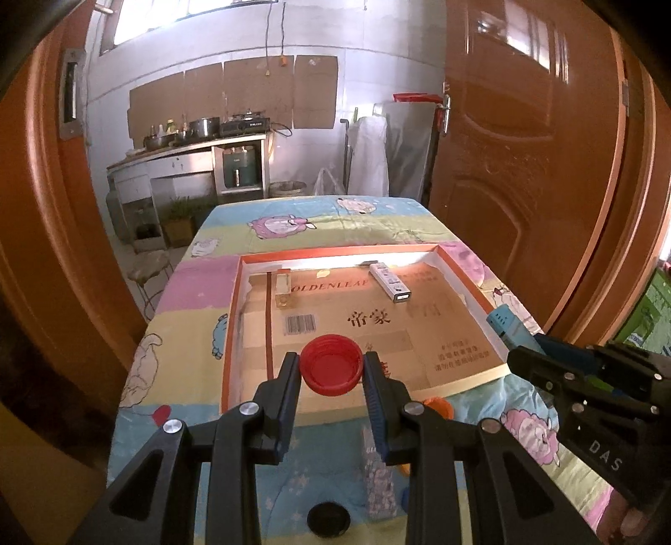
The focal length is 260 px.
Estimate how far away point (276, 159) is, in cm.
183.5
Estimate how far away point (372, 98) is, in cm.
163.7
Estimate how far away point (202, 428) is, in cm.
6.7
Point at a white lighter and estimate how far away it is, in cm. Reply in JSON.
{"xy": [389, 282], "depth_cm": 32.3}
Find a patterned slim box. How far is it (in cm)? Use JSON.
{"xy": [379, 481], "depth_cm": 14.4}
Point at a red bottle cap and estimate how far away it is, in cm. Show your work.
Location: (331, 364)
Edge pixels: (331, 334), (331, 397)
Size in pixels = 397 - 334 = 63 px
Real size: about 3.0 cm
Depth = focal length * real size / size in pixels = 260 * 3.0 / 63 = 12.4 cm
